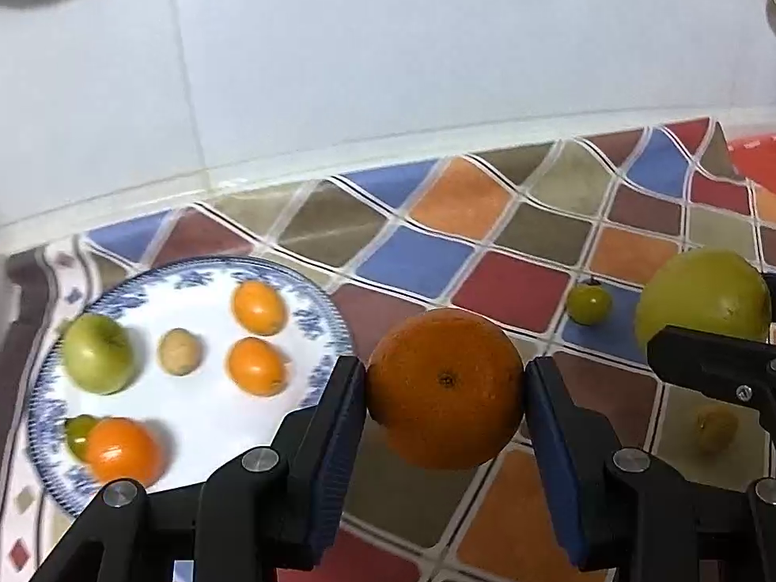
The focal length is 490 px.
Please work out how wide the orange located at (443, 373) is. Use cm. 3.6 cm
how far away is the orange located at (443, 373) from the camera in this shot
Use cm. 10.7 cm
Estimate the distance between the camera and the green tomato located at (588, 302). Use cm. 29.1 cm
